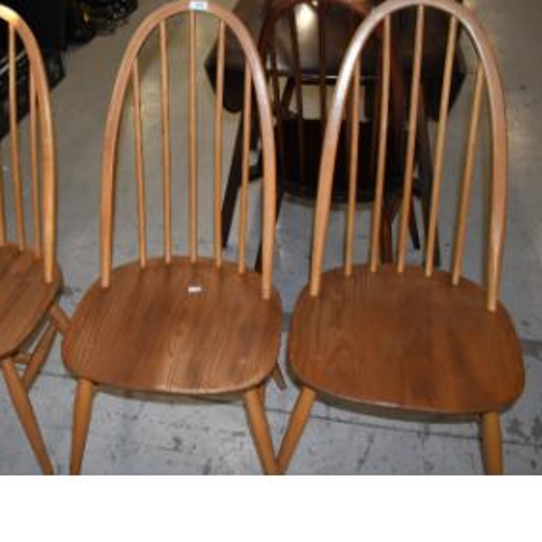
In reality, the chair leg at (25, 413) is three centimetres wide.
The estimated length of the chair seat saddle shape at (406, 343) is forty-three centimetres.
